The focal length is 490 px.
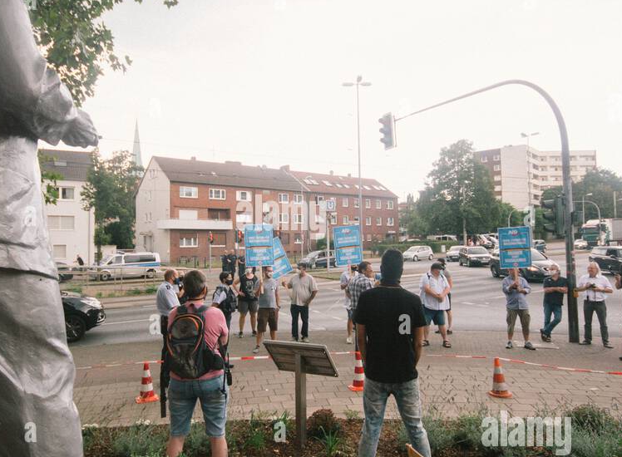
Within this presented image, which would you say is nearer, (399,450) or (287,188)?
(399,450)

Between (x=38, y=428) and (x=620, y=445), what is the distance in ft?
14.3

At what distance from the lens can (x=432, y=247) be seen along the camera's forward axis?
198 feet

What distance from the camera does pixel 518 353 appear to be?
10076mm

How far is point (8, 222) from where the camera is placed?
1710 mm

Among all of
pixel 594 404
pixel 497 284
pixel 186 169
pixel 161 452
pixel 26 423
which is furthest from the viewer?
pixel 186 169

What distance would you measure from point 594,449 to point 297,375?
2500mm

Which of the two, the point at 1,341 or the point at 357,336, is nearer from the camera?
the point at 1,341

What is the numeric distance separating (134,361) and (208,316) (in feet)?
21.0

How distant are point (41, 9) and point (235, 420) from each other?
4488mm

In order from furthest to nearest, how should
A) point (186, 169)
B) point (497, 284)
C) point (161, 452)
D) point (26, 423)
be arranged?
point (186, 169)
point (497, 284)
point (161, 452)
point (26, 423)

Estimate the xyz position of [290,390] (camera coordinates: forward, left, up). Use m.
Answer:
(6.89, 0.31, -2.36)

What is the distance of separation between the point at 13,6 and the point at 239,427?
4340 mm

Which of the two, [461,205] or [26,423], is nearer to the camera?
[26,423]

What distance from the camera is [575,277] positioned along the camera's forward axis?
11064mm

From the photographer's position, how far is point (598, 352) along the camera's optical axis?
1012 cm

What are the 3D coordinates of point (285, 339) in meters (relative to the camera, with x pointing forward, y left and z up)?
(11.90, 0.65, -2.78)

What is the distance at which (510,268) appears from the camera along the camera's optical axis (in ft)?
39.7

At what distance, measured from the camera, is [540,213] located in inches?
496

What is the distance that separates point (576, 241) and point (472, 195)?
13376 mm

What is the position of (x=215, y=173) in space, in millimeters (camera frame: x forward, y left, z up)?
(58583, 11630, 6532)

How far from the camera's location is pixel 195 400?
154 inches

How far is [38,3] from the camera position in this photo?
4.26 metres
